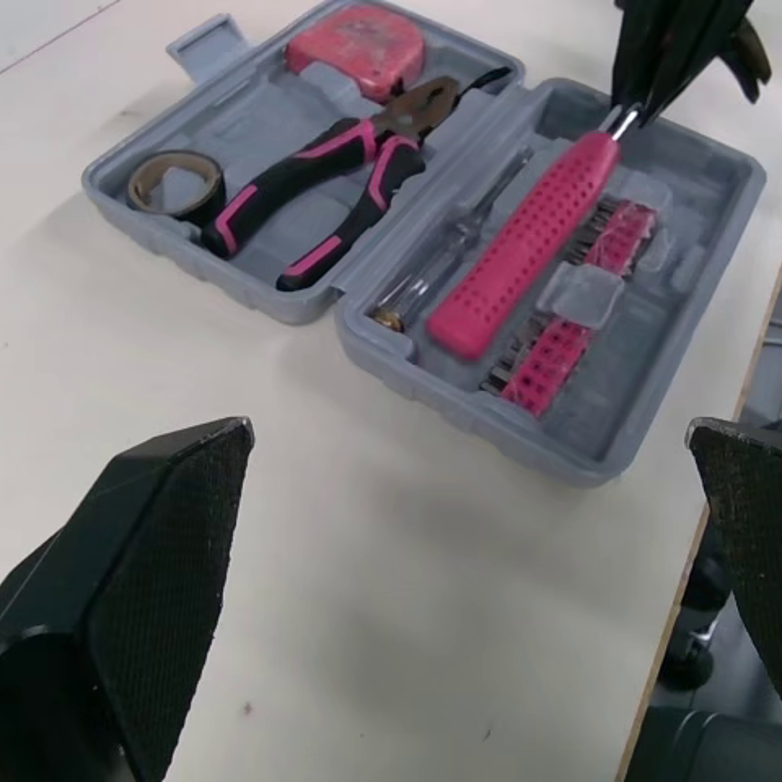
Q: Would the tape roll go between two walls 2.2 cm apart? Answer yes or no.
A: no
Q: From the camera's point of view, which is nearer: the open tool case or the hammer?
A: the hammer
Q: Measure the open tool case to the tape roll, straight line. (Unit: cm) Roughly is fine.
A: approx. 8 cm
